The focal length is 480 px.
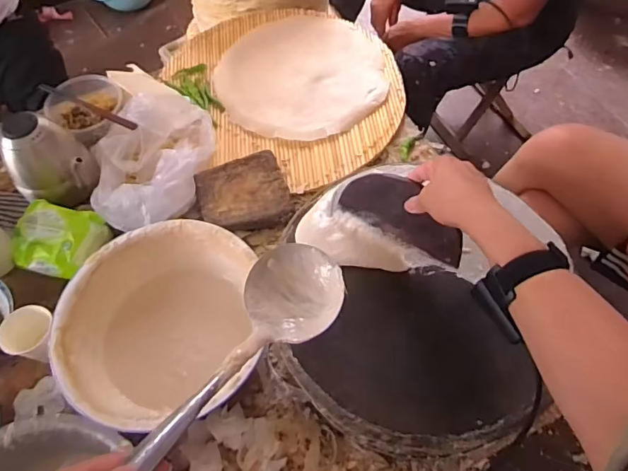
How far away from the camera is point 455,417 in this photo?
503 mm

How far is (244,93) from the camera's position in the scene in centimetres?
91.5

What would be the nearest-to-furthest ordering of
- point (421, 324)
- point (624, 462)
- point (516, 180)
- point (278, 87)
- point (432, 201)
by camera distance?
point (624, 462) < point (432, 201) < point (421, 324) < point (516, 180) < point (278, 87)

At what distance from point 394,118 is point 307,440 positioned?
57.2 centimetres

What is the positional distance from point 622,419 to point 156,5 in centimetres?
191.8

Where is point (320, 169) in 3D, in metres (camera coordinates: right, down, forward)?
(0.012, -0.116, 0.837)

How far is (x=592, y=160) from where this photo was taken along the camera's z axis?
66.9 cm

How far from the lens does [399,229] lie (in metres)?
0.56

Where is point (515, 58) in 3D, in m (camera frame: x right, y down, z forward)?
(0.434, -0.382, 1.032)

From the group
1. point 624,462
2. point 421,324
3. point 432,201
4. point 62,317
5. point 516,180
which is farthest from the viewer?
point 516,180

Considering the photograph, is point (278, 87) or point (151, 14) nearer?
point (278, 87)

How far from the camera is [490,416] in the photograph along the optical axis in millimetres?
502

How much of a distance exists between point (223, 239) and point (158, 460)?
13.87 inches

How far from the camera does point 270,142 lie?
2.827 ft

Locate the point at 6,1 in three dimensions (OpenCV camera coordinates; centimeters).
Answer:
(-74.0, -56.4, 115.2)

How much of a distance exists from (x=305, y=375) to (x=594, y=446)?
0.28 meters

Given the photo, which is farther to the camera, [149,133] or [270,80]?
[270,80]

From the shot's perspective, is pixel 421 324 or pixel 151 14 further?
pixel 151 14

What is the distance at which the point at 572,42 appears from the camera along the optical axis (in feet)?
4.61

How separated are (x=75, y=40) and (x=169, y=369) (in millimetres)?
1413

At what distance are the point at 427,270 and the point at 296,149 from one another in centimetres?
37.9

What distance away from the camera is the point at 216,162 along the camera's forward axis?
847 millimetres

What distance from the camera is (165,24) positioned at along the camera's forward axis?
1.74 metres
